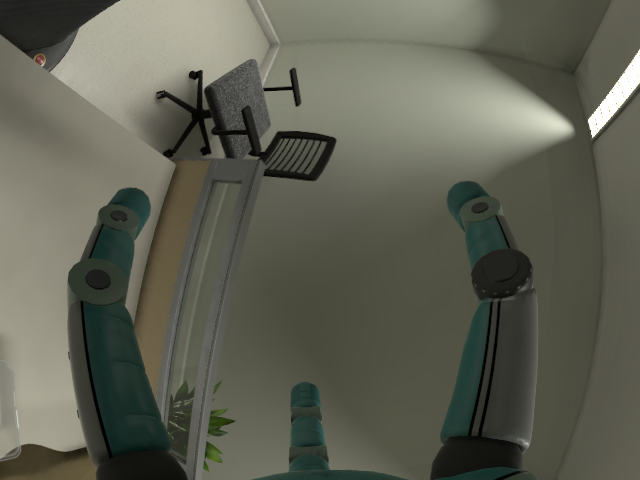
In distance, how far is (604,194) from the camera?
1241 millimetres

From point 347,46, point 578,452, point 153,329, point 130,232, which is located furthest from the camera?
point 347,46

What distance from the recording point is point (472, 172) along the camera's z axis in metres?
1.551

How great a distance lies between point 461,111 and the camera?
5.425 feet

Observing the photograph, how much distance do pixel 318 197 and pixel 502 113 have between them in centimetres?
136.0

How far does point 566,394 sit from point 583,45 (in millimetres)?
2346

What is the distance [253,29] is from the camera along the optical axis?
1.909 metres

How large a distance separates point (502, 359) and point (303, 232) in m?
1.670

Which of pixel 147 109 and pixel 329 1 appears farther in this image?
pixel 329 1

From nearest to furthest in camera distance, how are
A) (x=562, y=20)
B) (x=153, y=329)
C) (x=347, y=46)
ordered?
(x=153, y=329)
(x=562, y=20)
(x=347, y=46)

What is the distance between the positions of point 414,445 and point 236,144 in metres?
1.833

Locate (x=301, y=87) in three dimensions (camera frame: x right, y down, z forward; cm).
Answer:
(-13.7, -112.6, 199.0)

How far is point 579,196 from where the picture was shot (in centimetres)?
133.9

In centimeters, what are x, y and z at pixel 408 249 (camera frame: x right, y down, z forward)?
(47.6, 5.1, 154.6)

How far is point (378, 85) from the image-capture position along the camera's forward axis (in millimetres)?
1841

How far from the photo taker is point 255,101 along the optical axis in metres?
1.454

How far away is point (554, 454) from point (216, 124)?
2.595 m

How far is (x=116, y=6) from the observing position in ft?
2.725

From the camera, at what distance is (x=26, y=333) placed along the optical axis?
308 millimetres

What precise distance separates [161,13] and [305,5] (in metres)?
1.110

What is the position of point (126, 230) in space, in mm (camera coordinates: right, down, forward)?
(-65, -3, 85)
